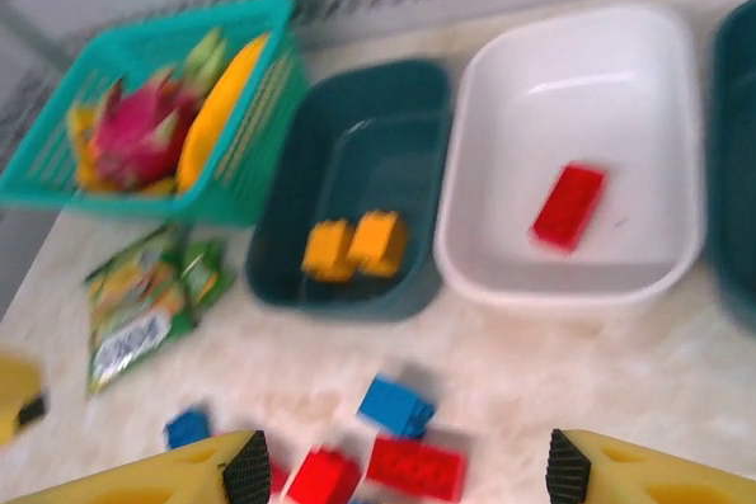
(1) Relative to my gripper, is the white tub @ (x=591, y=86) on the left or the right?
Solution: right
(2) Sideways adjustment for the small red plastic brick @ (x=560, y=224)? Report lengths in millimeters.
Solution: 114 mm right
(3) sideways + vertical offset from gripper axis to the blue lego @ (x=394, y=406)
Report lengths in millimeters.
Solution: 8 mm left; 166 mm down
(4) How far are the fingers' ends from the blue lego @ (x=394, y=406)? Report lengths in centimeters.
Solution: 26.2 cm
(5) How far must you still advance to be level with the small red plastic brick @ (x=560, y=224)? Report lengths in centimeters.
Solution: 27.6 cm
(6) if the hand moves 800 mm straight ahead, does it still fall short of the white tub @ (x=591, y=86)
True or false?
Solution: false
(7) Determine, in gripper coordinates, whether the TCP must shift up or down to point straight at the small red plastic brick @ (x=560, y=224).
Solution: down
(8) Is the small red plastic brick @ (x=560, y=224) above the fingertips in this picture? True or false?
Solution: true
